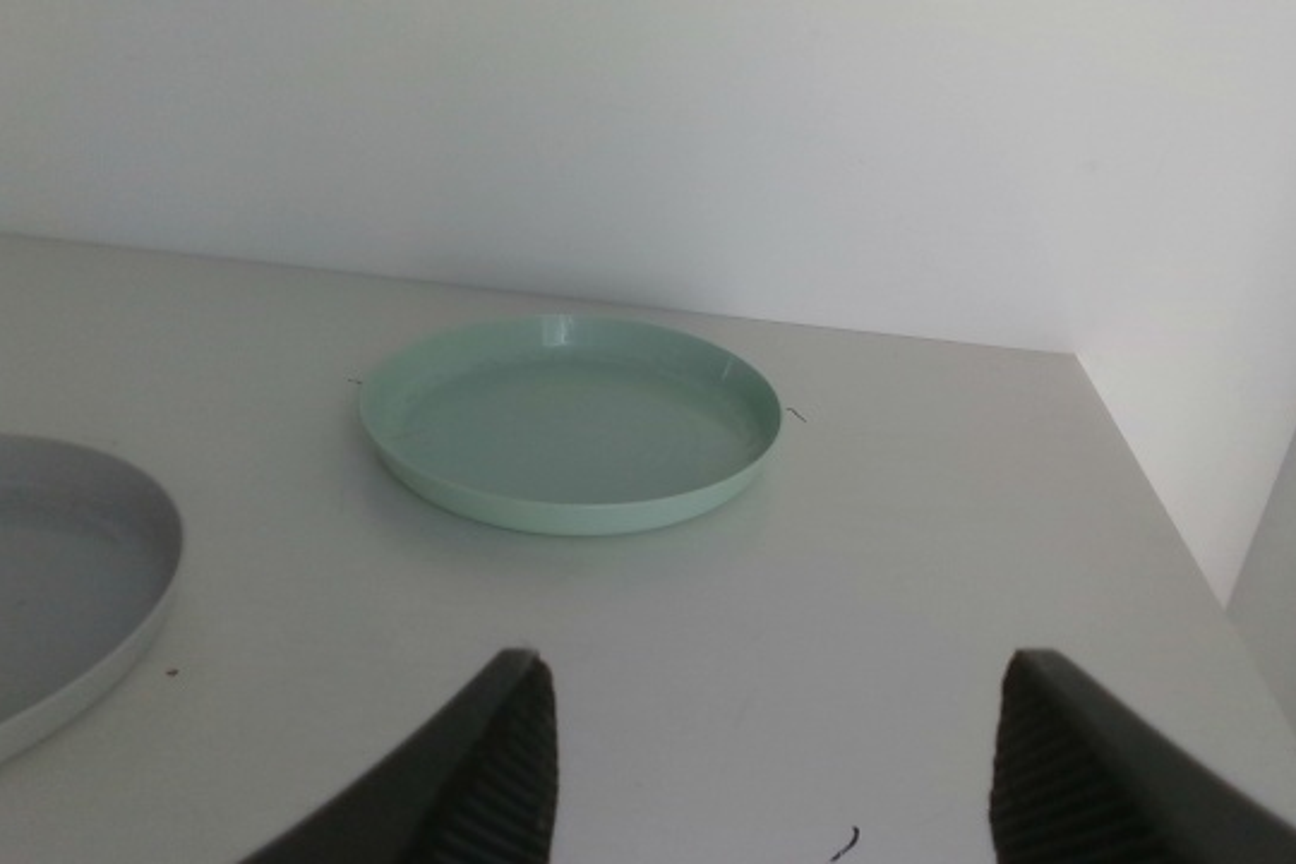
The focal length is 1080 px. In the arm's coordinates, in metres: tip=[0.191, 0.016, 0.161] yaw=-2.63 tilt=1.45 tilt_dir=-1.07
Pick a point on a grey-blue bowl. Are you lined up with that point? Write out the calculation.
Grey-blue bowl: at (32, 589)
Going straight down, the gripper lands: below the image
Offset right in the image ≈ -0.222 m
Offset up in the image ≈ 0.205 m
Image right, in the arm's axes = (cos(yaw), sin(yaw)) = (cos(-2.63), sin(-2.63)) = (-0.872, -0.490)
Image up, in the arm's axes = (-sin(yaw), cos(yaw)) = (0.490, -0.872)
Move = offset right · image right + offset up · image up = -0.222 · (-0.872, -0.490) + 0.205 · (0.490, -0.872) = (0.294, -0.070) m
Target = tip + move = (0.191, 0.016) + (0.294, -0.070) = (0.485, -0.054) m
Distance to move = √(0.294² + (-0.070)²) = 0.302 m
Lined up (within 0.02 m)? 0.302 ≥ 0.02, so no
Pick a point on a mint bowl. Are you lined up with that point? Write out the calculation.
Mint bowl: at (572, 421)
Going straight down, the gripper lands: below the image
Offset right in the image ≈ -0.064 m
Offset up in the image ≈ 0.357 m
Image right, in the arm's axes = (cos(yaw), sin(yaw)) = (cos(-2.63), sin(-2.63)) = (-0.872, -0.490)
Image up, in the arm's axes = (-sin(yaw), cos(yaw)) = (0.490, -0.872)
Move = offset right · image right + offset up · image up = -0.064 · (-0.872, -0.490) + 0.357 · (0.490, -0.872) = (0.231, -0.280) m
Target = tip + move = (0.191, 0.016) + (0.231, -0.280) = (0.422, -0.264) m
Distance to move = √(0.231² + (-0.280)²) = 0.363 m
Lined up (within 0.02 m)? 0.363 ≥ 0.02, so no
